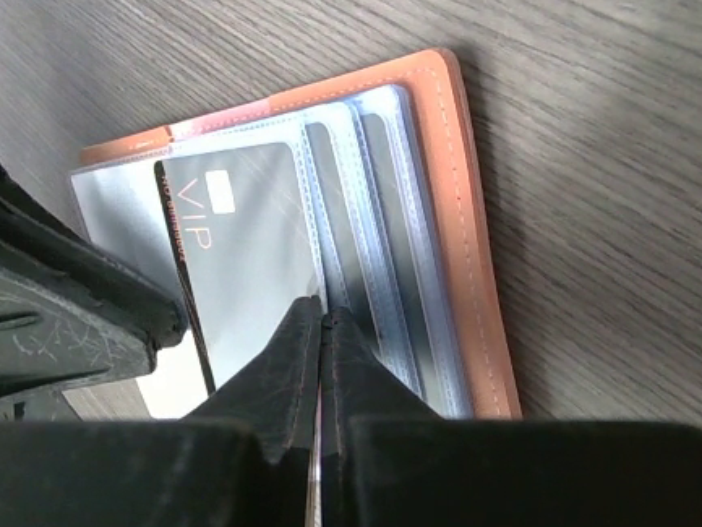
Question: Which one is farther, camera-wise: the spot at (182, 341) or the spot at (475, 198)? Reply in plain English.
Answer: The spot at (182, 341) is further.

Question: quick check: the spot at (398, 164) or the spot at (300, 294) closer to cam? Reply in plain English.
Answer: The spot at (398, 164) is the nearer one.

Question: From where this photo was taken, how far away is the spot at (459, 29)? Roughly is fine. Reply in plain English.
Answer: The camera is 123mm from the spot at (459, 29).

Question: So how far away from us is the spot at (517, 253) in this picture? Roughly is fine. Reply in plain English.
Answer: 130mm.

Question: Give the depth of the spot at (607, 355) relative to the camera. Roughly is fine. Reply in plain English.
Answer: The spot at (607, 355) sits about 125mm away.

